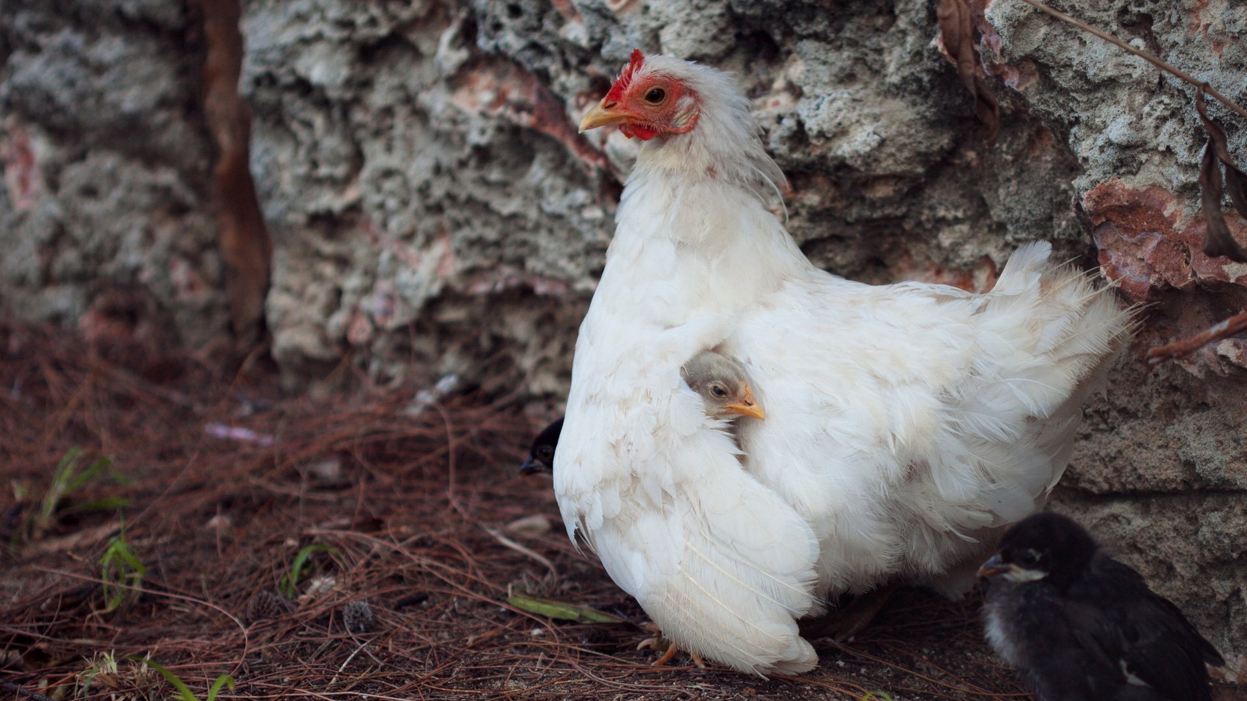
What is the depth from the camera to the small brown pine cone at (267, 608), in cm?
295.5
